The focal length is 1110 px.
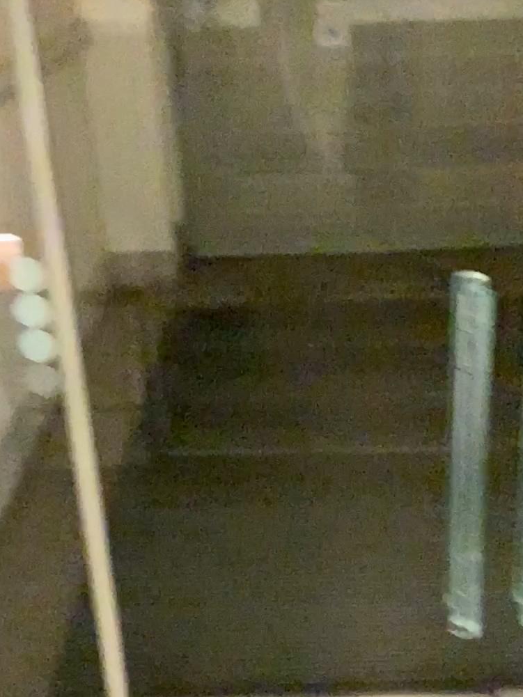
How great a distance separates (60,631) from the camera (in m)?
4.21

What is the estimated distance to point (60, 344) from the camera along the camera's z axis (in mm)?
3139

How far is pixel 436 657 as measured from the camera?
388 centimetres

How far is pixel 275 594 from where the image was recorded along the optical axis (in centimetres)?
442

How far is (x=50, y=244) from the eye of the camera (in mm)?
3076
